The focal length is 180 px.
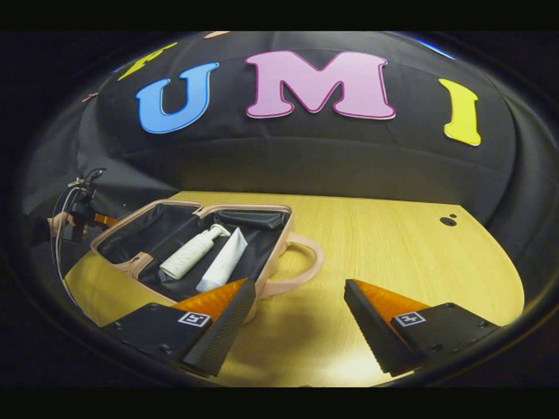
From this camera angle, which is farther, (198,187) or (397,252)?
(198,187)

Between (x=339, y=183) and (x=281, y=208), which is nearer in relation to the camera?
(x=281, y=208)

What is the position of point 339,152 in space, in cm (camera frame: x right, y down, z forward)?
(16.4, -18.4, 45.0)

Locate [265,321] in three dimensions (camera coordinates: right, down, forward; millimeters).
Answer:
(-24, 175, 197)

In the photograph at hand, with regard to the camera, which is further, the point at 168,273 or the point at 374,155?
the point at 374,155

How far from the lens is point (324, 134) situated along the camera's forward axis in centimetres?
42.3

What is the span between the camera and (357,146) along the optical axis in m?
0.420

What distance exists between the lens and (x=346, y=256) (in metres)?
0.309

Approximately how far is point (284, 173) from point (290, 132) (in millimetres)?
153

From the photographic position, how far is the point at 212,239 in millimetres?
364

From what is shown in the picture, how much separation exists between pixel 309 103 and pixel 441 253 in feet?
1.745

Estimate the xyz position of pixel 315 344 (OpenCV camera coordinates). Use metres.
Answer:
(0.042, 0.194, 0.154)

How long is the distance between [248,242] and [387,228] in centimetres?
33.2

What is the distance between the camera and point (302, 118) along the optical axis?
0.402m

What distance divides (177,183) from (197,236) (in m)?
0.475

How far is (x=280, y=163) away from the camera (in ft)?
1.702

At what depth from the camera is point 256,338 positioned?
6.63 inches

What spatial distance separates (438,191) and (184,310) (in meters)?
0.714

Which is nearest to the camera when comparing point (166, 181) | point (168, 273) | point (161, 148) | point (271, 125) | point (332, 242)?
point (168, 273)

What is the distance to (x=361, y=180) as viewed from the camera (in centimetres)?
49.2

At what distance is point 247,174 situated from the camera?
1.882 ft

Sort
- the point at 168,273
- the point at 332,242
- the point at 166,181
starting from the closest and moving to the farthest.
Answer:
1. the point at 168,273
2. the point at 332,242
3. the point at 166,181

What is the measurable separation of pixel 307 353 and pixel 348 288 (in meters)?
0.134
